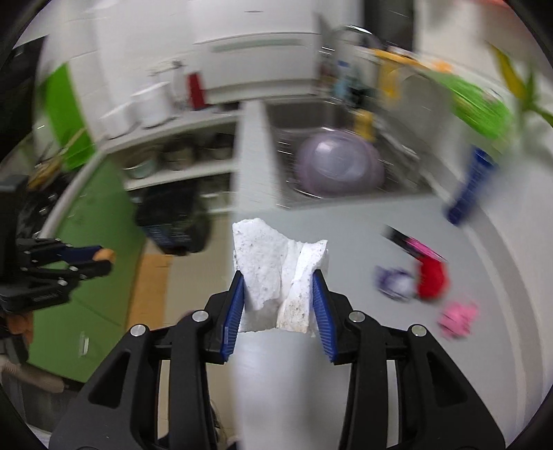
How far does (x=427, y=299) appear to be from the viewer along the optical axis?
0.264 meters

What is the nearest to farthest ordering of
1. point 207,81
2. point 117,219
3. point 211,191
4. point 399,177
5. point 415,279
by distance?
1. point 415,279
2. point 399,177
3. point 207,81
4. point 117,219
5. point 211,191

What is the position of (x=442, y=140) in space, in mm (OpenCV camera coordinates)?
(455, -230, 414)

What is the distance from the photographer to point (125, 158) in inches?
48.02

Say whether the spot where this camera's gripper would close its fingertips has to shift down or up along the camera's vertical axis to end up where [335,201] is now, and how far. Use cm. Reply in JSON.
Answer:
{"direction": "up", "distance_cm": 8.2}

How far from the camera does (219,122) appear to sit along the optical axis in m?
0.977

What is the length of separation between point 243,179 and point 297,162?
0.160m

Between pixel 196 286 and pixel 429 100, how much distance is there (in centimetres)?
143.1

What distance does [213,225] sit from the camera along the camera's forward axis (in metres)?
1.536

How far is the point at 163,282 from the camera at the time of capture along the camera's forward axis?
122.3 centimetres

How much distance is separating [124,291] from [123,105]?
1195mm

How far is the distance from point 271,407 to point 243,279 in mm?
211

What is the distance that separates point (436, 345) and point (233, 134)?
150.2 centimetres

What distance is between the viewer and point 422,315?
0.820 feet

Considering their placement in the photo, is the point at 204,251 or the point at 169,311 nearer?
the point at 169,311

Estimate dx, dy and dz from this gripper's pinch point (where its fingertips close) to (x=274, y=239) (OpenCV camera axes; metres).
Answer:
(-0.002, -0.027, 0.001)

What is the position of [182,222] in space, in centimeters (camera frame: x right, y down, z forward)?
(-53.2, -1.0, 112.4)

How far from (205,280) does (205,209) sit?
50.9cm

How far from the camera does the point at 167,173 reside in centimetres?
128.1

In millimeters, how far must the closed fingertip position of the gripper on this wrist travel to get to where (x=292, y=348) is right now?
172

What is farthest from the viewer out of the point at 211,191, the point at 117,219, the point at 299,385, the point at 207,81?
the point at 211,191

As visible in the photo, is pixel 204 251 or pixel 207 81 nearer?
pixel 207 81

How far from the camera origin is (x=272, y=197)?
0.435 m

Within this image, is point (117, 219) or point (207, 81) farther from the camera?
point (117, 219)

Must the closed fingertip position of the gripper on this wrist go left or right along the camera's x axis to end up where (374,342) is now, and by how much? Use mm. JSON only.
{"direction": "right", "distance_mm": 32}

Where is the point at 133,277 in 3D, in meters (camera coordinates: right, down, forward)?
(-1.000, 0.369, 1.214)

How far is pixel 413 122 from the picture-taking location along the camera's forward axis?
20.23 inches
